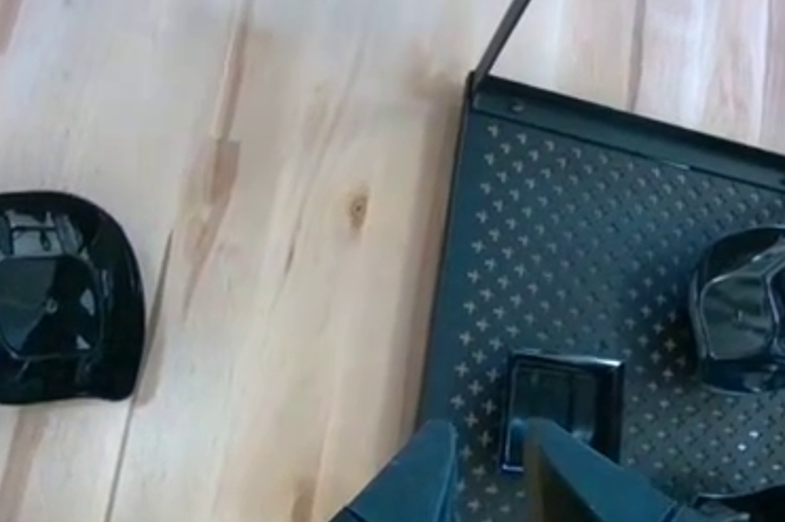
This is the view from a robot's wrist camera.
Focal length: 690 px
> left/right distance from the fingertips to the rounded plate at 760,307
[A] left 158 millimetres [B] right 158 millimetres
B
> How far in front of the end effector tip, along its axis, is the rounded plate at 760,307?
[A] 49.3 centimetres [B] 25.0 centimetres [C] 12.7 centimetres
B
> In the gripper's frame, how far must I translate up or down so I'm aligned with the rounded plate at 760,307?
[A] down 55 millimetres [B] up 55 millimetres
A
